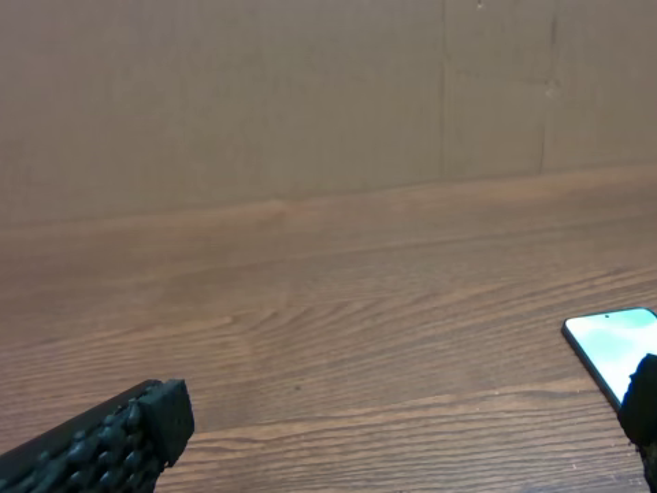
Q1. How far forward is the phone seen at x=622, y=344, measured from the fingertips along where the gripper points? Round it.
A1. 19 centimeters

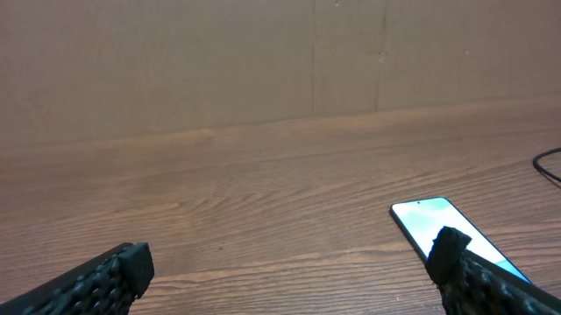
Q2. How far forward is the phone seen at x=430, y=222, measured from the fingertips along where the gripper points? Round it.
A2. 19 centimeters

